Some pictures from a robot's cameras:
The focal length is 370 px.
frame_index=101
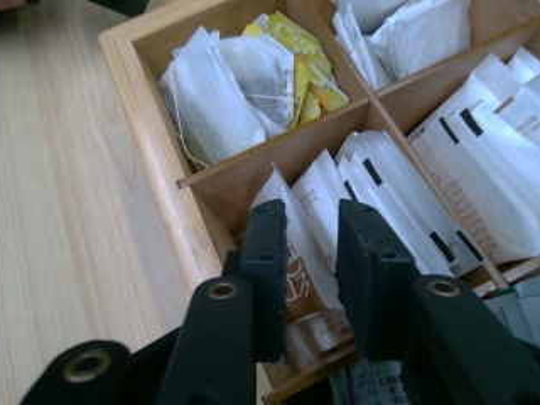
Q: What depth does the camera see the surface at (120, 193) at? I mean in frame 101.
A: That's 212mm.
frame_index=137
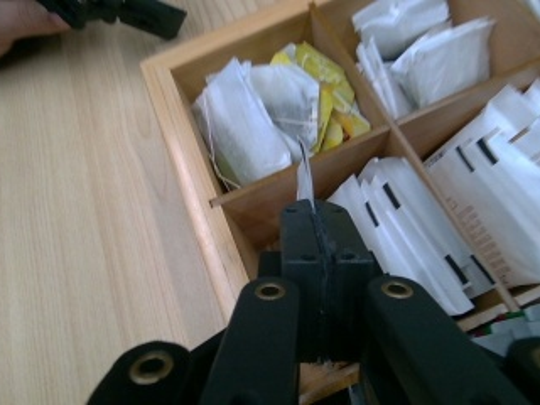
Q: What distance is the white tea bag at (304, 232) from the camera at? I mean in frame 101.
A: 132mm, roughly.
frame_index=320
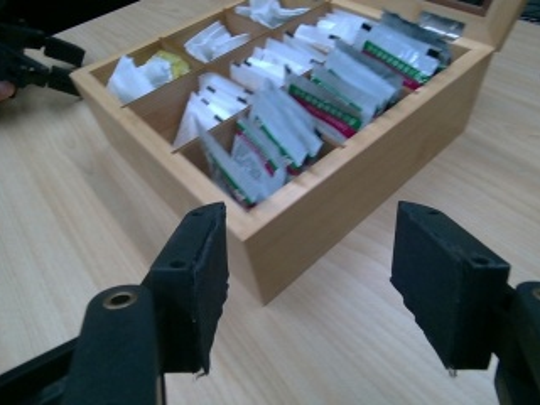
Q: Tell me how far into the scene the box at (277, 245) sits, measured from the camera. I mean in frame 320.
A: Approximately 199mm.
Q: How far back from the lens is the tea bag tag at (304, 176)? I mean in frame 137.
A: Looks like 129mm.
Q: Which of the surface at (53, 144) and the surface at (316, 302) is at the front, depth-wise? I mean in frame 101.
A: The surface at (316, 302) is nearer the lens.
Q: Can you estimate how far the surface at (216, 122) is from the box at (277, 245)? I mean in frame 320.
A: Somewhere around 108mm.
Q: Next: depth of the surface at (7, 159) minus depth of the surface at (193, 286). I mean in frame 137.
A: The surface at (7, 159) is 58mm farther back.
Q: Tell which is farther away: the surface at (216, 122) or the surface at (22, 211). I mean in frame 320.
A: My answer is the surface at (22, 211).
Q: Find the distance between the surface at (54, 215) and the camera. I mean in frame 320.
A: That's 306mm.
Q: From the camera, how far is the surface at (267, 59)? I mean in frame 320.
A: That's 286mm.
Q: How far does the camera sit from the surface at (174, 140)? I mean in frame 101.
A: I'd say 136mm.
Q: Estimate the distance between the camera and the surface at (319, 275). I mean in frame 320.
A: 242mm, roughly.
